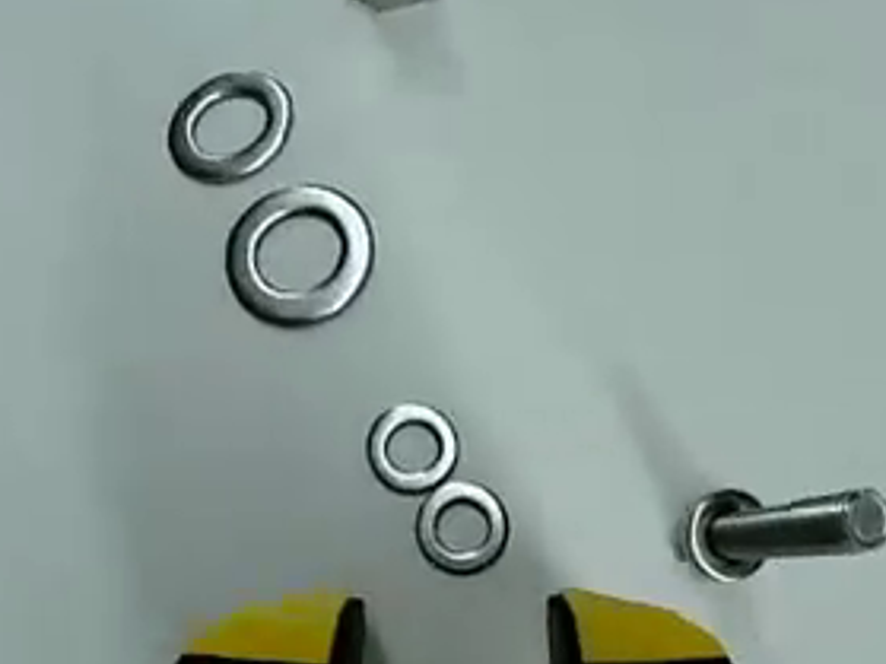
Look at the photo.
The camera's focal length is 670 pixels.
Operator: Would it be wrong to deny that the small washer at [252, 87] is to the left of the smaller washer at [408, 417], from the camera's perspective?
Robot: yes
Operator: If the photo were cut vertically halfway between the smaller washer at [408, 417] and the small washer at [252, 87], would the smaller washer at [408, 417] be on the left or right piece?
Robot: right
Operator: If you crop this photo from the top edge downward, is the small washer at [252, 87] the last of the two to be cut away, compared with the smaller washer at [408, 417]?
Robot: no
Operator: In pixel coordinates with the origin at the top-left and y increasing downward, which has the larger y value: the smaller washer at [408, 417] or the small washer at [252, 87]?
Robot: the smaller washer
